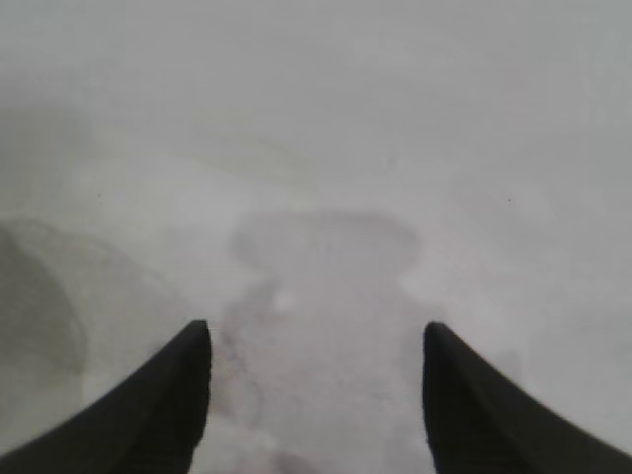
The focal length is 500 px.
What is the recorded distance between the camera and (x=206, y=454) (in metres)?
0.22

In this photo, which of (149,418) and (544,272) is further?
(544,272)

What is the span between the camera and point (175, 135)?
0.24 metres

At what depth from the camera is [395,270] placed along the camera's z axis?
0.759 ft

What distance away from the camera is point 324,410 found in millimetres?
224

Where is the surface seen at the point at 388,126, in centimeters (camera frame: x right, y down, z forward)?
(3.3, -4.7, 24.2)

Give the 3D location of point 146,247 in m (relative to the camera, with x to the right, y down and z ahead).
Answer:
(-0.080, 0.010, 0.237)

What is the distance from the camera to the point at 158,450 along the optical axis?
85 millimetres

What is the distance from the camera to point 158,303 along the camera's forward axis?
0.765 ft

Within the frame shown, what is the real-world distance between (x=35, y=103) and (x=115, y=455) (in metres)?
0.23

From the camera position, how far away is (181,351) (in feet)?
0.34

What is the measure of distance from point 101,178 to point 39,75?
6.3cm

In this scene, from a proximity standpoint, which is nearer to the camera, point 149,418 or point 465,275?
point 149,418

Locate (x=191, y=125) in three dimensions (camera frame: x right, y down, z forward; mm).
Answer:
(-62, -49, 246)

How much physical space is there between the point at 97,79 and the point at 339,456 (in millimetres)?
211

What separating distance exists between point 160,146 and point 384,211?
112 mm

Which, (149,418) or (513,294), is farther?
(513,294)

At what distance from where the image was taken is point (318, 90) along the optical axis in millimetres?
246

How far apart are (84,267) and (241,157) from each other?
8.9 centimetres

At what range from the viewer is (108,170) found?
24.4 centimetres
